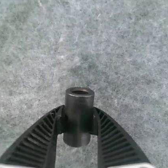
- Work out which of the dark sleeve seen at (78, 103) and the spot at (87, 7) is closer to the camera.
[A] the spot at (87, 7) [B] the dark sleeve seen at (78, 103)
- [B] the dark sleeve seen at (78, 103)
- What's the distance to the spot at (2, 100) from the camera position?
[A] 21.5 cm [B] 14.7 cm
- [B] 14.7 cm
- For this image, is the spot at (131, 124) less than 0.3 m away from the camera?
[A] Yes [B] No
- [A] Yes
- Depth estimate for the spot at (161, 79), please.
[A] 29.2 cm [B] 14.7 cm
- [B] 14.7 cm
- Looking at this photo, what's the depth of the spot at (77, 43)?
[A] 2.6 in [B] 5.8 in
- [B] 5.8 in
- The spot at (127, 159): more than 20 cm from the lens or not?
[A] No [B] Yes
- [A] No
